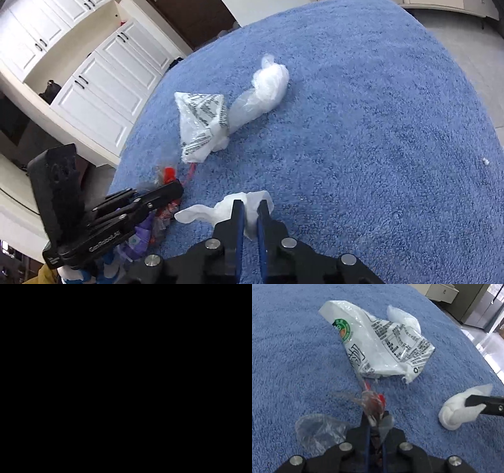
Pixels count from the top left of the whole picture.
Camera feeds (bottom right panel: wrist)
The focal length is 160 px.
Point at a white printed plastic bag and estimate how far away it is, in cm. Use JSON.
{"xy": [378, 344], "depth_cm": 14.6}
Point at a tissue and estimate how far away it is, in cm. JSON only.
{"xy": [454, 411], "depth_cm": 14.2}
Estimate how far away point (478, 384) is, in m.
0.238
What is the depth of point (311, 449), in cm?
10.6
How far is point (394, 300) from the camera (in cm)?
32.6
